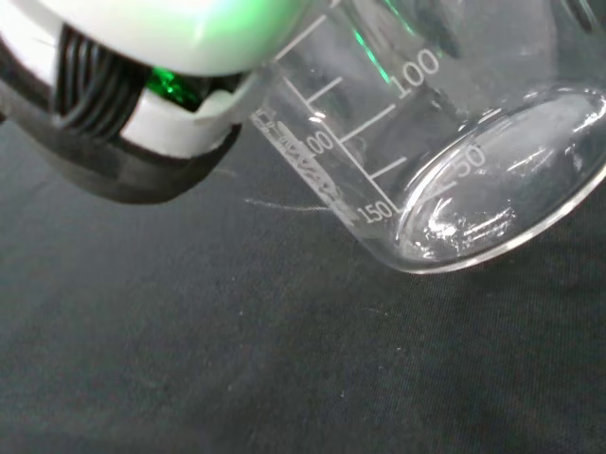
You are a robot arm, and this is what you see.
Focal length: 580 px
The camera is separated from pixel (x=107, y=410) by 18.8 centimetres.
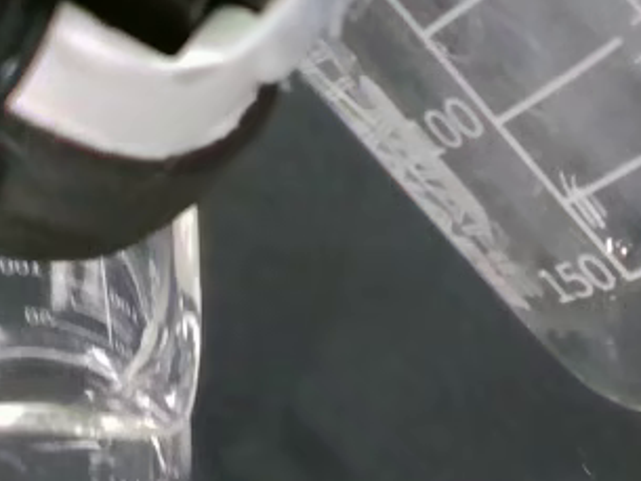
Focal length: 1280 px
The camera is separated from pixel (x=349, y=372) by 28.2 centimetres.
